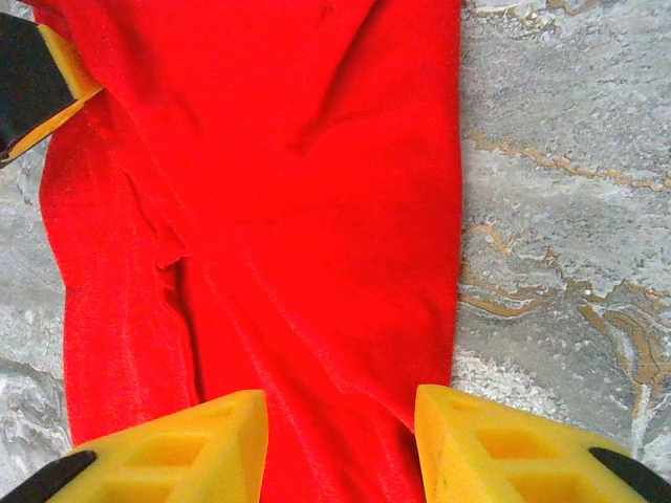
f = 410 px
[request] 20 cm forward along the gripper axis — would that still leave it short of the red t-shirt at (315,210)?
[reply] no
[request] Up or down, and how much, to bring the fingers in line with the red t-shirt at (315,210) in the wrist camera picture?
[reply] 1.8 cm up
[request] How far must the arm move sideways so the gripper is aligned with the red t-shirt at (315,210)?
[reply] 0.9 cm left
